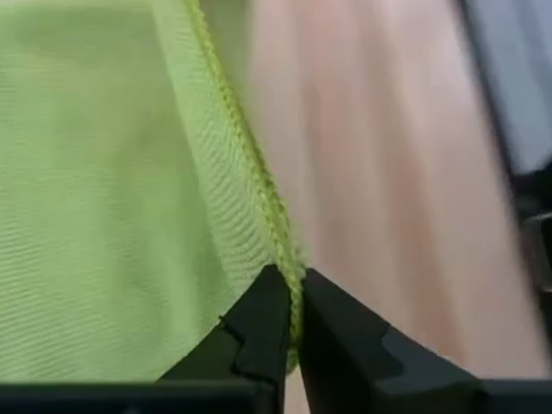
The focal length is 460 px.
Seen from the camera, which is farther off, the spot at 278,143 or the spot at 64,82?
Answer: The spot at 278,143.
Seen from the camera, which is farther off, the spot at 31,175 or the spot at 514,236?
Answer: The spot at 514,236.
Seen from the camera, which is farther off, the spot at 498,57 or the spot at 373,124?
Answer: The spot at 498,57.
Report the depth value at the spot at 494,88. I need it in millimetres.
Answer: 315 millimeters.
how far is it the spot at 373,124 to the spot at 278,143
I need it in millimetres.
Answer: 64 millimeters.
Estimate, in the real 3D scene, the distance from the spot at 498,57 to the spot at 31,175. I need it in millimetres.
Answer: 312 millimeters.
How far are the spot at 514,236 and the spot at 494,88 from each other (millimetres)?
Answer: 104 millimeters.
